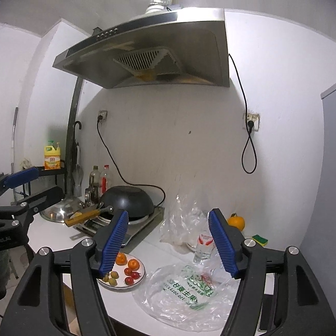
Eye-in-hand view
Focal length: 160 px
* **camera-to-black wok at (127, 204) distance:** 29 inches
* **nearest to cam (the white plate at (119, 286)|the steel lid at (59, 212)):** The white plate
* **viewer distance to the point at (177, 188):** 36 inches
* **the point at (170, 63) vs the crumpled printed plastic bag at (186, 289) closest:** The crumpled printed plastic bag at (186, 289)
* **camera range to the point at (194, 48):** 20 inches
